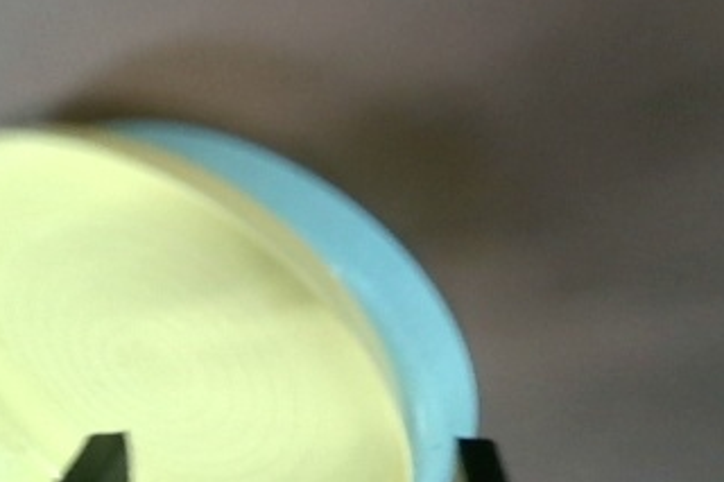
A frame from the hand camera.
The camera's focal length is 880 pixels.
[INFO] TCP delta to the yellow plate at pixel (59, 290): 3 inches to the left, 0 inches up, 5 inches forward
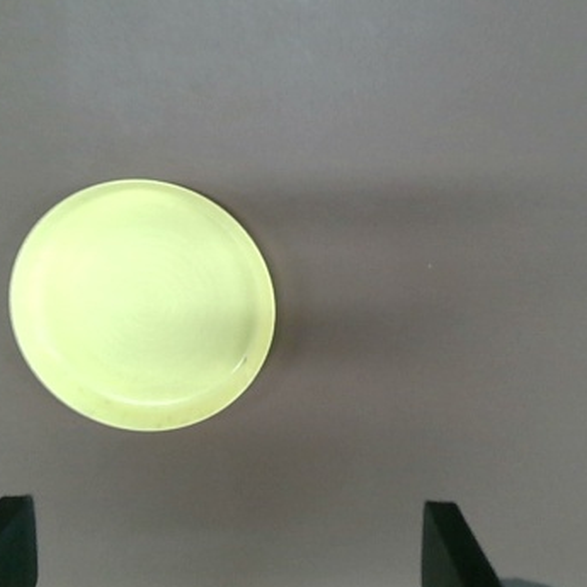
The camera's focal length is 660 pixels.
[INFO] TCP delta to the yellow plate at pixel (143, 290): 3 inches to the left, 1 inch up, 12 inches forward
